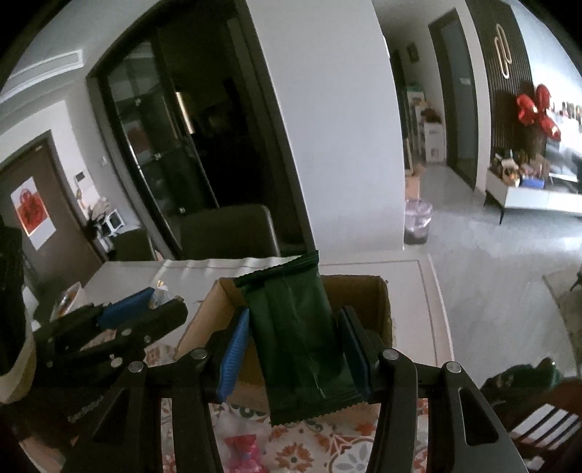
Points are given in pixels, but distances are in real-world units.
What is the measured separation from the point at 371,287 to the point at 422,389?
201 millimetres

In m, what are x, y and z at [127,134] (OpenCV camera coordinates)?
(-1.389, -0.963, 1.290)

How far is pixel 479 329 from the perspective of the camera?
86.4cm

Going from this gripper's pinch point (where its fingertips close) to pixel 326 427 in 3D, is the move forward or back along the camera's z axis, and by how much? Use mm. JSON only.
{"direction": "forward", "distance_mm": 110}

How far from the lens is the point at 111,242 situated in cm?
172.8

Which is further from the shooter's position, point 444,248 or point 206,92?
point 444,248

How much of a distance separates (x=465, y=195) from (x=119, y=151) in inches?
132.57

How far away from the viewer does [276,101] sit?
94.9 cm

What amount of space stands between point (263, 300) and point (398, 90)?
4.05 metres

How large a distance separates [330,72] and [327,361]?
1155 mm

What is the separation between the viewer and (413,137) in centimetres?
283.4

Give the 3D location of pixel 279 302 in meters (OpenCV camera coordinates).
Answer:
(-0.008, 0.027, 0.116)

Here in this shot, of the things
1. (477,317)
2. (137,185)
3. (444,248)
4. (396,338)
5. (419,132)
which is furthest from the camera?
(419,132)

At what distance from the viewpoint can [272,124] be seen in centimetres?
106.9

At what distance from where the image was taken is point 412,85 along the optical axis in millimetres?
2553

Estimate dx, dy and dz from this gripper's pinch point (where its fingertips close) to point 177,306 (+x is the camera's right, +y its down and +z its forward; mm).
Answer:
(-78, 0, 1)

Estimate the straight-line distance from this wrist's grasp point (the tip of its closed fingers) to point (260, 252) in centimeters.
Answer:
50.7

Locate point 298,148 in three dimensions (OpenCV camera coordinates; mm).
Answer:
(22, -540, 1100)

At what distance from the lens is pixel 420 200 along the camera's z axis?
1.46m

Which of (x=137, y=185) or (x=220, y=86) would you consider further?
(x=137, y=185)

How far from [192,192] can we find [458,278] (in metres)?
1.98

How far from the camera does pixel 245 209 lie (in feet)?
2.03

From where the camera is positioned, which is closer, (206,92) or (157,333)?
(157,333)

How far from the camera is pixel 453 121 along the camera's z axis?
2027 millimetres

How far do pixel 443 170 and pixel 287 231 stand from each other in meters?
2.36

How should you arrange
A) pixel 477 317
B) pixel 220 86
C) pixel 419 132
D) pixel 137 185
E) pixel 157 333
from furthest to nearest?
pixel 419 132
pixel 137 185
pixel 220 86
pixel 477 317
pixel 157 333

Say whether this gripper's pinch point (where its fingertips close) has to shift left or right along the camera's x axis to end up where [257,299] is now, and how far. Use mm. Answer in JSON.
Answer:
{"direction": "left", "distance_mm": 21}
